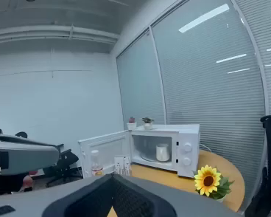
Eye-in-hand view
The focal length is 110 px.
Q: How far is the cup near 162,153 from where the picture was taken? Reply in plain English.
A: Looks like 66 centimetres.
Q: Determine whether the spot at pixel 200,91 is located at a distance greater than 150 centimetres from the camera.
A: no
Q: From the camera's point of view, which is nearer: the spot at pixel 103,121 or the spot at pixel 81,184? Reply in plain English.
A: The nearer one is the spot at pixel 81,184.
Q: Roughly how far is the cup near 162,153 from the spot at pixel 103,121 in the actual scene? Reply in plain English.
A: I'd say 184 centimetres.
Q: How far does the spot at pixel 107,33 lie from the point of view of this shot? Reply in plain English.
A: About 212 centimetres.
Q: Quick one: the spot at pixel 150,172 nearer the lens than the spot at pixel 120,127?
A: yes
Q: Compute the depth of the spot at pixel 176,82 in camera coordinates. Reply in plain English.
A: The depth is 137 centimetres.
